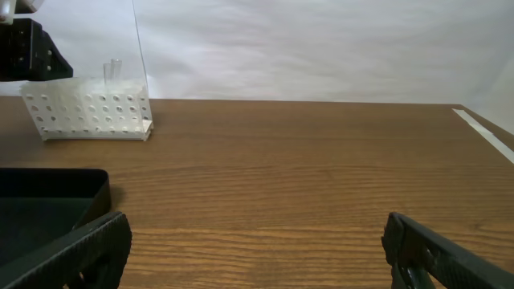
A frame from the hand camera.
Give the horizontal offset in the image from the fingertips to the black tray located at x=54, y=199. Report lengths in inches. Tell me briefly. Best guess: 10.2 inches left.
Quick check: fingertips to the black tray, along the approach axis, how far in inches? Tell me briefly. Still 7.2 inches.
